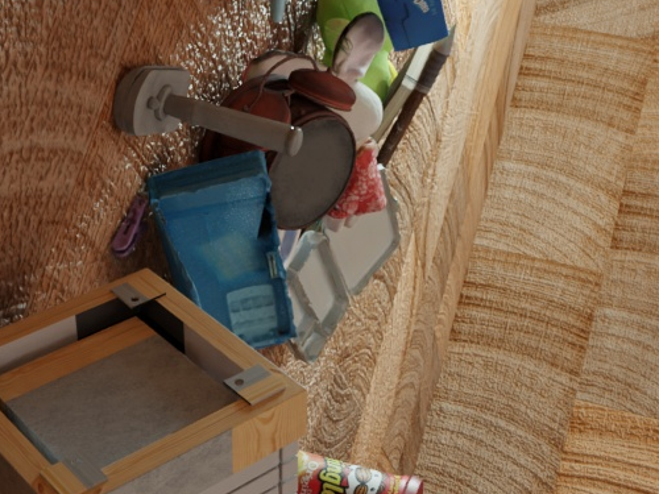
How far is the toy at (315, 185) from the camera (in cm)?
108.4
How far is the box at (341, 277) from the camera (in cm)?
125.8
